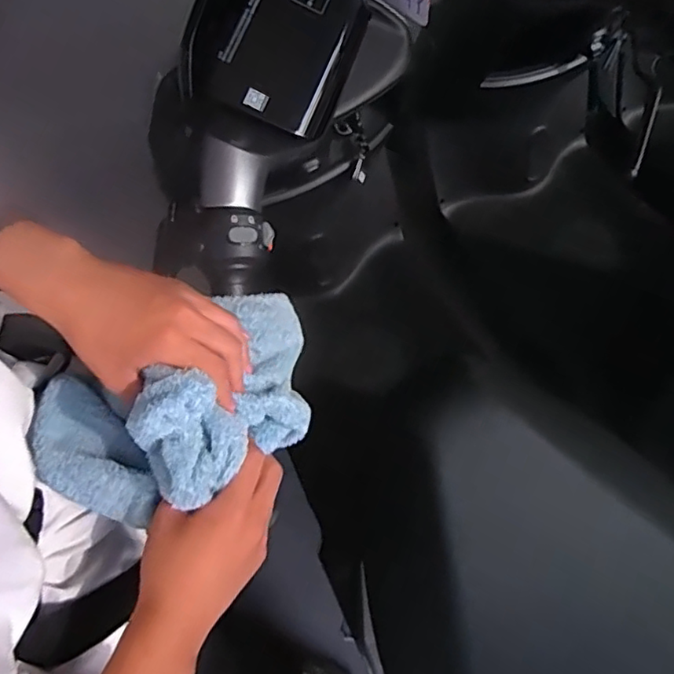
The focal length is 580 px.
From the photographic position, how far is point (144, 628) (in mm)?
391

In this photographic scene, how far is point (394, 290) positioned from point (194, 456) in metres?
0.791

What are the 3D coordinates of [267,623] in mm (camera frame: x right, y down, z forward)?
(-130, 521, 1208)

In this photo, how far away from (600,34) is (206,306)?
2.451 feet

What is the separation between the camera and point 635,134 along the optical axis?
1214 mm

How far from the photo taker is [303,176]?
2.550 feet

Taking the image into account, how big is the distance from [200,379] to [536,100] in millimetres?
809

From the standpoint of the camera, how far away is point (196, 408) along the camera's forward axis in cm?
38.5

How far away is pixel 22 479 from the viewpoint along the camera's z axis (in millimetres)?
387

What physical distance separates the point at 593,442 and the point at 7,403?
0.590 meters

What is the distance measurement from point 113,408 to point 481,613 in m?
0.410

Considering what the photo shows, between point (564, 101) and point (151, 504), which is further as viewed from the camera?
point (564, 101)

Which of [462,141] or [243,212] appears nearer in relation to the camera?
[243,212]

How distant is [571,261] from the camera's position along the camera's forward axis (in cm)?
113.5

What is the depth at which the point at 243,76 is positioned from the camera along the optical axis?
0.599m

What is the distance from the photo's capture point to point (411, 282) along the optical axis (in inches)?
45.39

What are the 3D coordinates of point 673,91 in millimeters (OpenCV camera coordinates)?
(729, -535, 1172)

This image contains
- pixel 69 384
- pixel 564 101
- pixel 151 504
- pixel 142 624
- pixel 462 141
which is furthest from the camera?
pixel 462 141

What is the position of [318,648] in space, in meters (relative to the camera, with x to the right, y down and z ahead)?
(-0.034, 0.573, 1.225)

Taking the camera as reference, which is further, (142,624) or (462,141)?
(462,141)

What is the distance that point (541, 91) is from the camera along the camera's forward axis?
2.952ft

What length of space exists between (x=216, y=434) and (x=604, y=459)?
464 millimetres

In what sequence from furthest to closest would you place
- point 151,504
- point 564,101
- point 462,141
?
point 462,141 → point 564,101 → point 151,504
